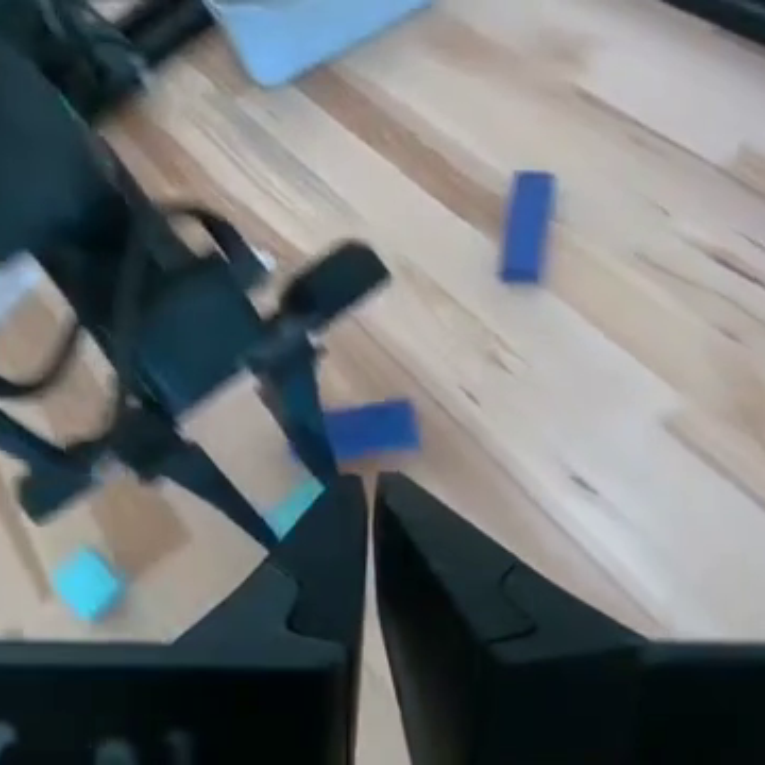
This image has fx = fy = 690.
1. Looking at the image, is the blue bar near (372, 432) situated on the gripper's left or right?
right
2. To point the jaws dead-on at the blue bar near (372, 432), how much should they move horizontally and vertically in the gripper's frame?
Right: 2.9 centimeters; down: 10.8 centimeters
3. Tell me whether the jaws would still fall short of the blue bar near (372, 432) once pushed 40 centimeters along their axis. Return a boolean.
False
